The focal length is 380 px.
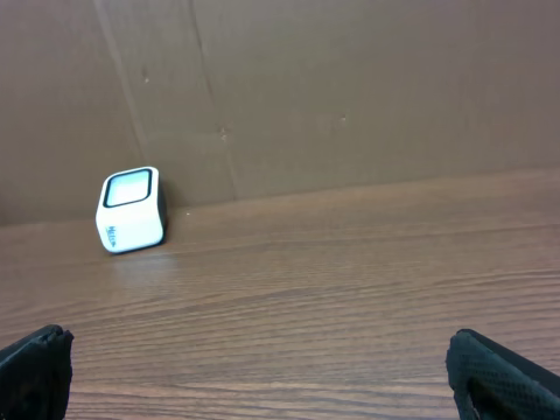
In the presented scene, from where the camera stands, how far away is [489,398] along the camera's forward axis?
8.1cm

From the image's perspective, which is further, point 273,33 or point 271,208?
point 271,208

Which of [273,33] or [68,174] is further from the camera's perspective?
[68,174]

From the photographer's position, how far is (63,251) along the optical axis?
592 mm

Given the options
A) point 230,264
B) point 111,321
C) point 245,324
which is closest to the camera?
point 245,324

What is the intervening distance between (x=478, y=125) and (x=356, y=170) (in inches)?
7.33

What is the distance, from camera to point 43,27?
1.845 ft

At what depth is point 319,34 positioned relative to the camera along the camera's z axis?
0.53 metres

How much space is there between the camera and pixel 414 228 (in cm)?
48.4

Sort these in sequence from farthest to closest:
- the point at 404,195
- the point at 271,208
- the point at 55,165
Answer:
the point at 55,165 → the point at 271,208 → the point at 404,195

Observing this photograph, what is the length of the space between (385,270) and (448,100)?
287mm

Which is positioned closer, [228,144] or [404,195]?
[404,195]

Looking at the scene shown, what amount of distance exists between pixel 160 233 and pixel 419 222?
0.36 metres

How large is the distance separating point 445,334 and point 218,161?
0.43m

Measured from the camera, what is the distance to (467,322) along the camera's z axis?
1.095 feet

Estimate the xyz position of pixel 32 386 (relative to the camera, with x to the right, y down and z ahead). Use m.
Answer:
(-0.053, 0.038, 0.078)

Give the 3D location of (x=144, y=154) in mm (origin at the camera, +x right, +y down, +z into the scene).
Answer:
(-234, -95, 643)

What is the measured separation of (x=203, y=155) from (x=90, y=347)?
1.142 feet

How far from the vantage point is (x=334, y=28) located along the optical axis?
20.51 inches

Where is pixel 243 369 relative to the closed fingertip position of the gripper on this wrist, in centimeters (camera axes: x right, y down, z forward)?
(-2.8, 10.3, 23.0)

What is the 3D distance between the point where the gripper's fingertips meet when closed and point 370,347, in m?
0.26

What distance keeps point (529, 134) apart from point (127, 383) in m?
0.61

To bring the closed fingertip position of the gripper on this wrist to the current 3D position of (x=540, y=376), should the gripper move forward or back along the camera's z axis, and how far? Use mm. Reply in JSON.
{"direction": "back", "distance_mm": 25}

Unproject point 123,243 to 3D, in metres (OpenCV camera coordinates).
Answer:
(-0.226, 0.048, 0.537)

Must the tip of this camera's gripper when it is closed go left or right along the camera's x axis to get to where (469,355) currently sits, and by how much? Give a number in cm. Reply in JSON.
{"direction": "right", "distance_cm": 4.6}

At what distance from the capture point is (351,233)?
497 millimetres

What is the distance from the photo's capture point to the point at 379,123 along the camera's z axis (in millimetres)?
573
